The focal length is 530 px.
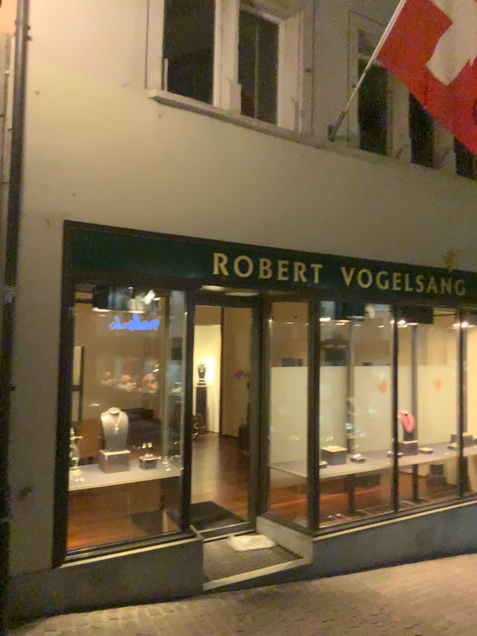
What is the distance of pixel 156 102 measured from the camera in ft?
13.9

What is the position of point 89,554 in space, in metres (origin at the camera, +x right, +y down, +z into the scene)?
(-1.09, 1.78, 3.87)

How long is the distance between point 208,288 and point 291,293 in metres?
0.85

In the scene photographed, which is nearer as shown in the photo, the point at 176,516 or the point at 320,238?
the point at 176,516

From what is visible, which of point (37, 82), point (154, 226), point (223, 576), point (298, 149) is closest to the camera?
point (37, 82)

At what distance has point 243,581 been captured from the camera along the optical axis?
451 centimetres

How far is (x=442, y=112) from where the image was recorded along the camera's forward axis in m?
4.15

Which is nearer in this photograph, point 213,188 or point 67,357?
point 67,357

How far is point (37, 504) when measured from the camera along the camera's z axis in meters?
3.67

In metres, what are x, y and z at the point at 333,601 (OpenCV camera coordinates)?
(0.79, 2.41, 4.38)

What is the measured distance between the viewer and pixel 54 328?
377 cm

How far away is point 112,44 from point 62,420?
285cm

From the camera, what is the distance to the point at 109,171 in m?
4.03

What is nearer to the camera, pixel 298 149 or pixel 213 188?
pixel 213 188

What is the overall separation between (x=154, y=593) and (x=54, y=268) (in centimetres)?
258

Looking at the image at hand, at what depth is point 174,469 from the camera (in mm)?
4469

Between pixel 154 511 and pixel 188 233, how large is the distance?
7.55ft

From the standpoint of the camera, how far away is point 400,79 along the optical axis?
444 cm

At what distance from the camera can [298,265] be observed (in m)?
4.89

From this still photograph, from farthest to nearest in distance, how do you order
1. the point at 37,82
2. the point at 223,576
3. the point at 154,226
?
the point at 223,576 > the point at 154,226 > the point at 37,82

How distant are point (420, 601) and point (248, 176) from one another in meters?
3.98

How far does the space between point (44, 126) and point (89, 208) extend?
638 mm

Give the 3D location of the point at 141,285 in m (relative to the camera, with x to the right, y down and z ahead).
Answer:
(-0.77, -0.20, 4.24)
